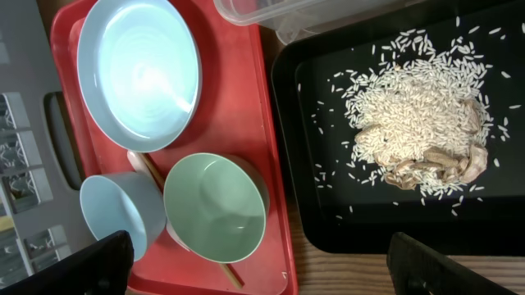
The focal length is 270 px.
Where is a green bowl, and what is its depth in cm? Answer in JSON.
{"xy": [216, 191], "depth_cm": 31.6}
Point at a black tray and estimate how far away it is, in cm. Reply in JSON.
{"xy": [481, 233], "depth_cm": 21.5}
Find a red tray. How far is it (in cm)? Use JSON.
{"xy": [230, 128], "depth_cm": 29.6}
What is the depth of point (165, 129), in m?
0.33
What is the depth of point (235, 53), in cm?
27.6
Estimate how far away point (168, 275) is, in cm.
38.5
